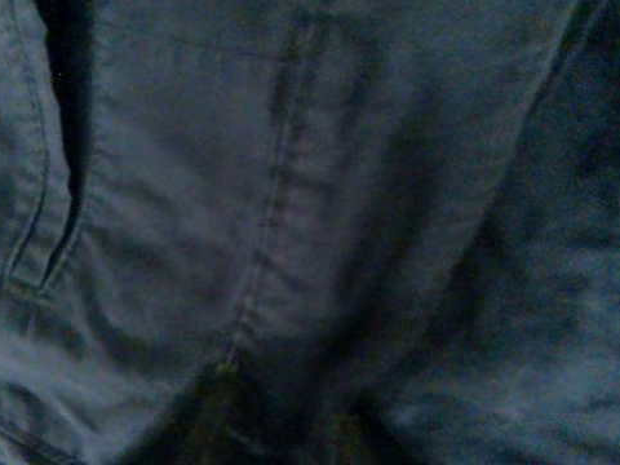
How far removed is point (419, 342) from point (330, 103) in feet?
0.180

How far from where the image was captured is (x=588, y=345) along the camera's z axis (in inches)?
3.37

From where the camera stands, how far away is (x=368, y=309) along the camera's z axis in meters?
0.095

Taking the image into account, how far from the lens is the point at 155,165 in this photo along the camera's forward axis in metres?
0.104

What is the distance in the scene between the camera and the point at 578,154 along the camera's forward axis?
0.083 metres

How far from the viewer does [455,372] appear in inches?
3.67

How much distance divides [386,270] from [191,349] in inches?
2.19

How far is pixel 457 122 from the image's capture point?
0.279 feet

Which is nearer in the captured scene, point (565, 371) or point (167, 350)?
point (565, 371)

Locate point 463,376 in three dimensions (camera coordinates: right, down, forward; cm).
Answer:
(3.3, 3.1, 9.3)

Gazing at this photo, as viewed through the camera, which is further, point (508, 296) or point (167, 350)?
point (167, 350)

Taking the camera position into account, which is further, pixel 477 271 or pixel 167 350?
pixel 167 350

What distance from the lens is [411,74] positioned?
84mm

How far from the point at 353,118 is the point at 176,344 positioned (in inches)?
2.91

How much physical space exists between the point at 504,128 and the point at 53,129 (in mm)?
113

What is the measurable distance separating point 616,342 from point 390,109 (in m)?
0.062

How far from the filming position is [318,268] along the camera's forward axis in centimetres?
9.5

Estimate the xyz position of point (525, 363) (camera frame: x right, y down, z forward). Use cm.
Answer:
(4.4, 2.7, 9.0)

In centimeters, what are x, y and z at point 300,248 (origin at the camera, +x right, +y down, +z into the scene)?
(-0.2, 0.4, 9.6)

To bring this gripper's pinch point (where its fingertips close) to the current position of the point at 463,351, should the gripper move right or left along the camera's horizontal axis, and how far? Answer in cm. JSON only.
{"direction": "right", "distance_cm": 4.1}

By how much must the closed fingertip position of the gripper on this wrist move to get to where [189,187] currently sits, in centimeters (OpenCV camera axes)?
(-2.2, -4.6, 0.9)

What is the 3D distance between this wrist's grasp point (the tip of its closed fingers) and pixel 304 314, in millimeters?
17

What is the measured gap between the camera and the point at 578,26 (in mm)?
79

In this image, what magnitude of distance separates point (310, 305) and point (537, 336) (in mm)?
47
